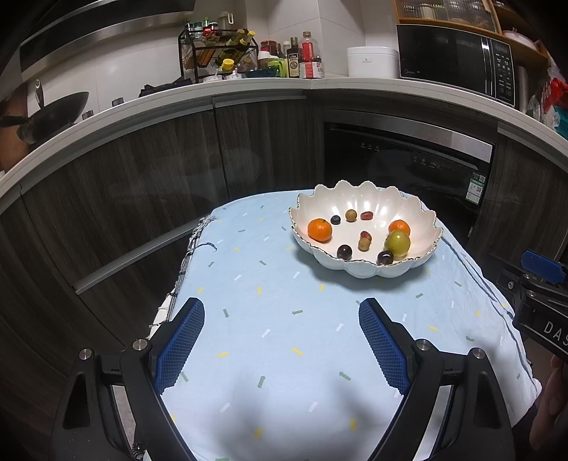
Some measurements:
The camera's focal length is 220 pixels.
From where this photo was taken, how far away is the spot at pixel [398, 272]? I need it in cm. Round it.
28 cm

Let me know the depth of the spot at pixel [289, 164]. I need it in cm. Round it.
76 cm

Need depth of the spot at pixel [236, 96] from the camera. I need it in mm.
520 mm

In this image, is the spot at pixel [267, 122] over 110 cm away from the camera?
No

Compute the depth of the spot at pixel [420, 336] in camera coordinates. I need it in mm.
228 mm

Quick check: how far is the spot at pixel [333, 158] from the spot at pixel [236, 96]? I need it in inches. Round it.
17 in

